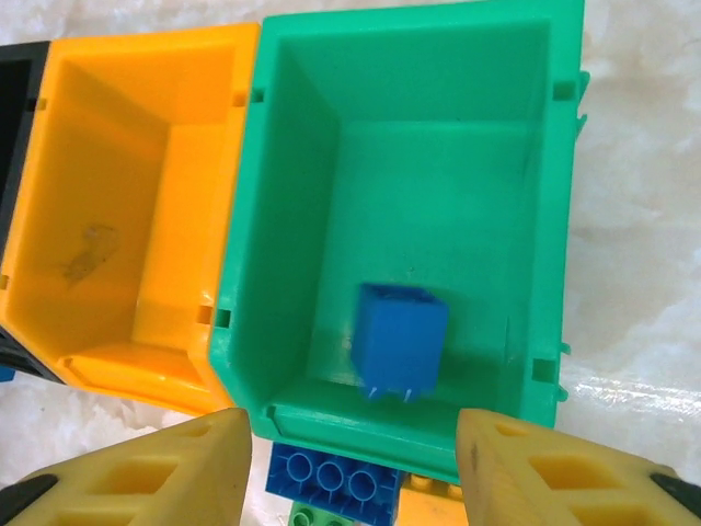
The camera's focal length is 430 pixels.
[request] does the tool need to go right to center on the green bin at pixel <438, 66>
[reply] Yes.
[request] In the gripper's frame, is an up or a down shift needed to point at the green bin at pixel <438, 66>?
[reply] Up.
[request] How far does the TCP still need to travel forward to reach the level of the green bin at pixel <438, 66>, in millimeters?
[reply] 128 millimeters.
